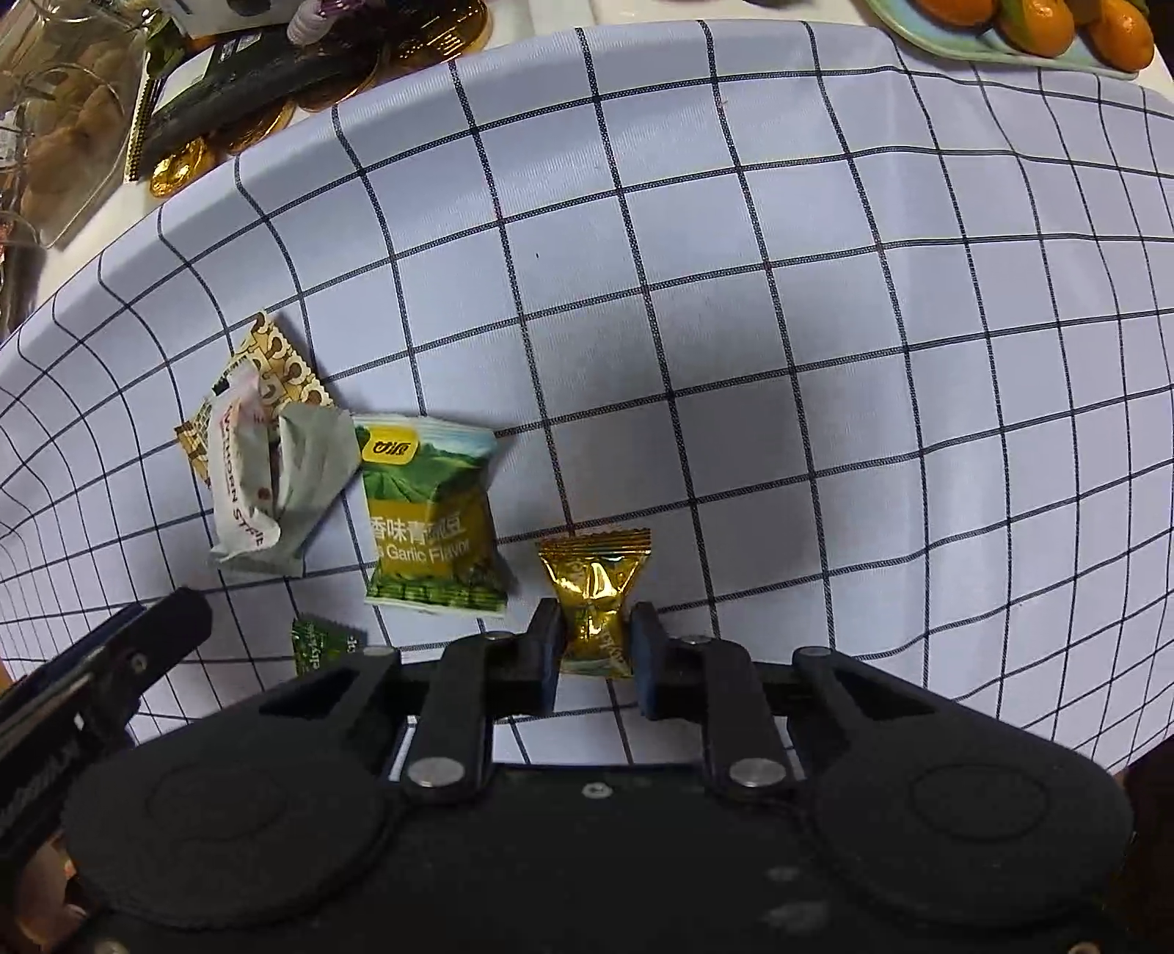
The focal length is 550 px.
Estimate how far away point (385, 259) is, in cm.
17.2
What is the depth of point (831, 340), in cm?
16.2
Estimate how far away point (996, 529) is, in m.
0.17
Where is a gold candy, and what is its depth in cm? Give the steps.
Position in the image: (594, 595)
Edges: (593, 533), (609, 678)
Apparent size = sqrt((609 - 593)^2 + (678 - 533)^2) = 146 px
True size ≈ 3.8 cm
Distance from the camera = focal length * true size / apparent size = 550 * 3.8 / 146 = 14.3 cm
